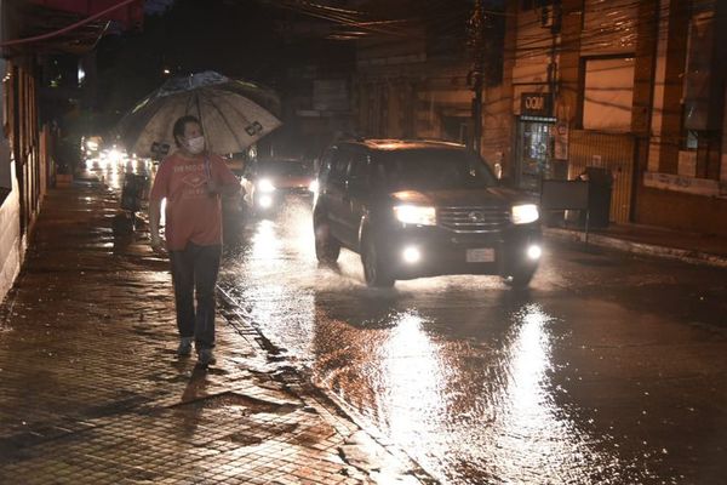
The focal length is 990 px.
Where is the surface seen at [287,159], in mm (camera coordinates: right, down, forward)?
(-2231, -2445, 29125)

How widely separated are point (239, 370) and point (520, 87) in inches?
855

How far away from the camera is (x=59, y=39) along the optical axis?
1426 cm

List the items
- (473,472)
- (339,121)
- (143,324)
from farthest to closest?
(339,121), (143,324), (473,472)

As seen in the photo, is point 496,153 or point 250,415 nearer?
point 250,415

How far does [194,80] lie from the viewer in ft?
42.2

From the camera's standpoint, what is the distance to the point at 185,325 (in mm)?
8562

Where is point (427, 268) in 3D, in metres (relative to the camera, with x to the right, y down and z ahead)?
(0.78, 0.32, 12.15)

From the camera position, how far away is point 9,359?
8.23 meters

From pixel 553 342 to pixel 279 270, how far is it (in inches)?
219

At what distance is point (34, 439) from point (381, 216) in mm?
6901

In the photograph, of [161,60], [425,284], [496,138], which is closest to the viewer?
[425,284]

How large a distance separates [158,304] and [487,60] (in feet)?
66.9

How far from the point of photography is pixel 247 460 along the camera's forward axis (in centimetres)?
590

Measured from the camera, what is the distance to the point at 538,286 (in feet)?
42.2

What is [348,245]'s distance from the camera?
13930 millimetres

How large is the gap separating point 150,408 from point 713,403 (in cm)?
411

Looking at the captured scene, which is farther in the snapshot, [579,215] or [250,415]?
[579,215]

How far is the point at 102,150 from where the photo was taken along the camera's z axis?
5828 cm

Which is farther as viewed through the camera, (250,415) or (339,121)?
(339,121)

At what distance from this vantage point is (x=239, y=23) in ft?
179

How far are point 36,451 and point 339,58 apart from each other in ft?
154

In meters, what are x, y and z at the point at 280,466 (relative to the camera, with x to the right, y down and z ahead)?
(-0.49, 1.32, 5.82)
